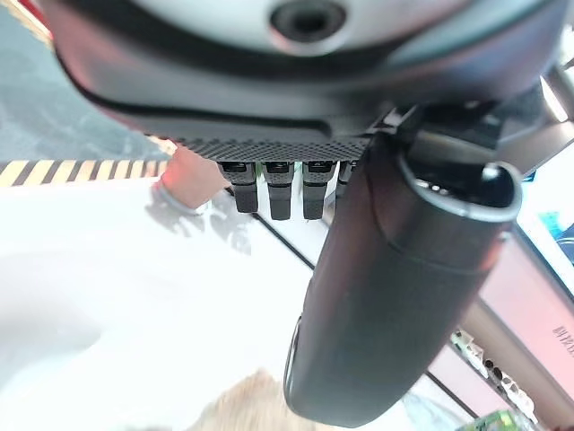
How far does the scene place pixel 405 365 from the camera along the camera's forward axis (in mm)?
73

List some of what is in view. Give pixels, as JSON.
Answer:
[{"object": "cloth", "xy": [242, 404]}]

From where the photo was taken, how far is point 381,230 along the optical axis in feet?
0.195

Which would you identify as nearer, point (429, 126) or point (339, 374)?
point (429, 126)

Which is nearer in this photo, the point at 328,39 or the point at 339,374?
the point at 328,39

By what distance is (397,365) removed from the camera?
74 millimetres

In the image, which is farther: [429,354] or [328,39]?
[429,354]

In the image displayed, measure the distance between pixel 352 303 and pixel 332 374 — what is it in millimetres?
28

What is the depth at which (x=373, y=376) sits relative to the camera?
0.078 meters

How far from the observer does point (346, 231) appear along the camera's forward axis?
0.229ft

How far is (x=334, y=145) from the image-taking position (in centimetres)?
7.8

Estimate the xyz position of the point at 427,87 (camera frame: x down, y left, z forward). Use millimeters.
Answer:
(-24, -22, 48)

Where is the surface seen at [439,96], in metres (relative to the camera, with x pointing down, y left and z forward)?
(-0.024, -0.025, 0.049)

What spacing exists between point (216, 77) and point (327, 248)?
0.052m

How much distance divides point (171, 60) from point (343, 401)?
0.100m

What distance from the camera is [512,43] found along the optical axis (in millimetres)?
41

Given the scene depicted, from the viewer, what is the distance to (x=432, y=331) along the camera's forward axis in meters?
0.066
